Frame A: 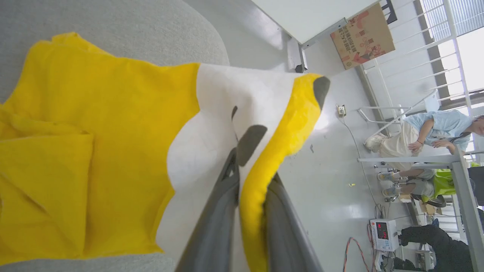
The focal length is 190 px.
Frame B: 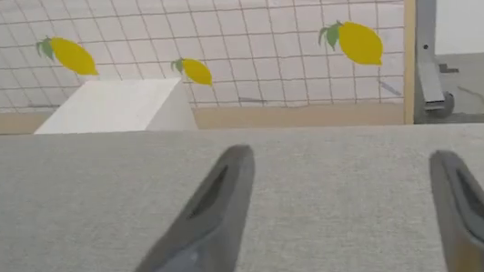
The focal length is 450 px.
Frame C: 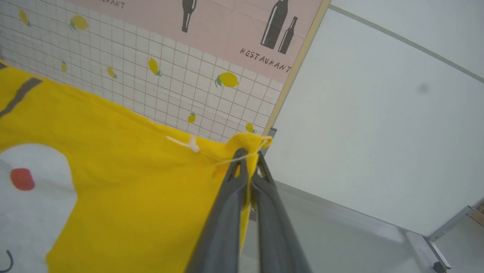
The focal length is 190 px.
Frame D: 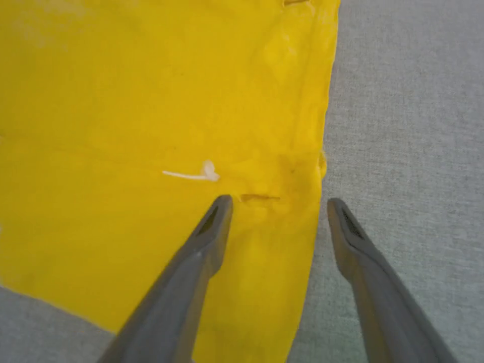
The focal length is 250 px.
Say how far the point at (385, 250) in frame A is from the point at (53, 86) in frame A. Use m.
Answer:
about 2.48 meters
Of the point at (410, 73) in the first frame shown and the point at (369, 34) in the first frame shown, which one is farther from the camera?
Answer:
the point at (410, 73) in the first frame shown
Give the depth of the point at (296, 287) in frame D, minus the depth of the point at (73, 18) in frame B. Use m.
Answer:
-0.84 meters
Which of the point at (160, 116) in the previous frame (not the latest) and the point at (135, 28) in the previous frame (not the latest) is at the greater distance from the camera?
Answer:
the point at (160, 116) in the previous frame (not the latest)
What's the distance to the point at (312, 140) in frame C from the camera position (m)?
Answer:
about 0.89 meters
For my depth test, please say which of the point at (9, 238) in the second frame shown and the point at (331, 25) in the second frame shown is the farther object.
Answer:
the point at (331, 25) in the second frame shown
